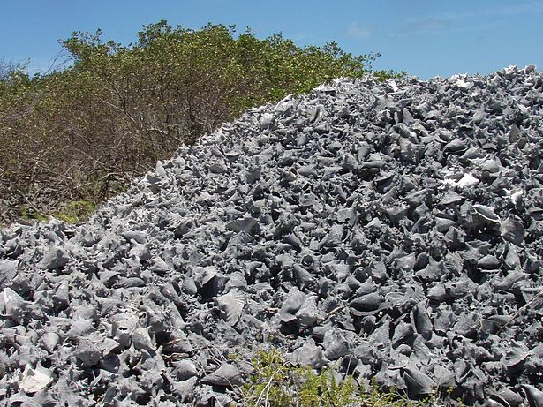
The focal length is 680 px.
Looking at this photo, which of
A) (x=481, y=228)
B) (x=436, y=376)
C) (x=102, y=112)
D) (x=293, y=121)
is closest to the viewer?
(x=436, y=376)

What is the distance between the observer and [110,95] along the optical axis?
8.14 m

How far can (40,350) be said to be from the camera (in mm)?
2711

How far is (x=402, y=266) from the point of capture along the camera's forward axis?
3.19 meters

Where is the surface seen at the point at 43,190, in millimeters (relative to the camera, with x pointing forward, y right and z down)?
(8112, -2719, -158)

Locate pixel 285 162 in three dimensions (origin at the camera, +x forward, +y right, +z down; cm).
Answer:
(408, 8, -24)

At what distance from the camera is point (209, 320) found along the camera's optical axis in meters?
2.91

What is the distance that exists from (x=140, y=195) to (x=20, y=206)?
13.3ft

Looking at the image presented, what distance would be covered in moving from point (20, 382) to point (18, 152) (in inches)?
242

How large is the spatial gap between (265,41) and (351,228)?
6.76 meters

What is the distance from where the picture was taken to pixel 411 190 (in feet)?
12.1

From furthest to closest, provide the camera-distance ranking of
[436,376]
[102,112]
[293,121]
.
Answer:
[102,112], [293,121], [436,376]

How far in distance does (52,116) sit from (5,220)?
1.48 meters

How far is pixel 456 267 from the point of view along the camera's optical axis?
3.19 metres

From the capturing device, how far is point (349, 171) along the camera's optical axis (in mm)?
3962

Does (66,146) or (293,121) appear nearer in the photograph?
(293,121)

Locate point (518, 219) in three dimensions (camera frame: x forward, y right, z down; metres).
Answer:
(3.39, 1.24, 0.08)

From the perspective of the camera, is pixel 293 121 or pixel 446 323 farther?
pixel 293 121

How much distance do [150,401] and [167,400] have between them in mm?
65

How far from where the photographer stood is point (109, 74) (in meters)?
8.09

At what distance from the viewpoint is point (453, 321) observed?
2916 millimetres

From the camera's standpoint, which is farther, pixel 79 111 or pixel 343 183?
pixel 79 111

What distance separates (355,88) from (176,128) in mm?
3392
